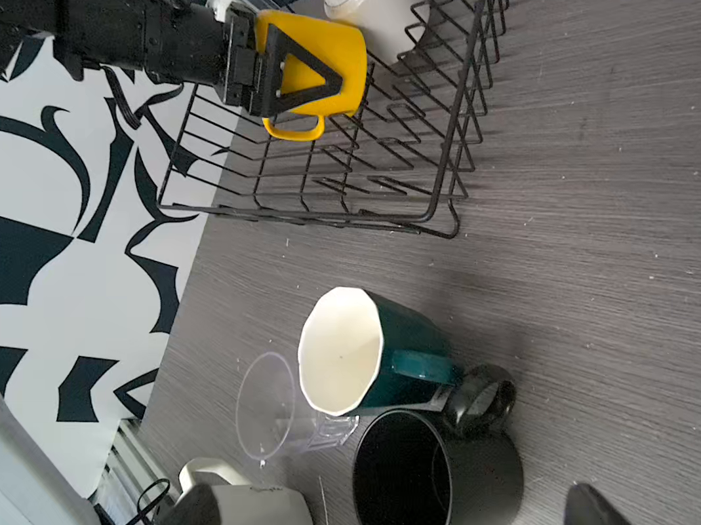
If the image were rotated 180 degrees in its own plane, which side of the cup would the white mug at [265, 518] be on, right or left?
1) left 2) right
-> 2)
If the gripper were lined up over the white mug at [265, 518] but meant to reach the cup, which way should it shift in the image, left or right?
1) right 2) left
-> 1)
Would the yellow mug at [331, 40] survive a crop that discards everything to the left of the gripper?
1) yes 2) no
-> 2)
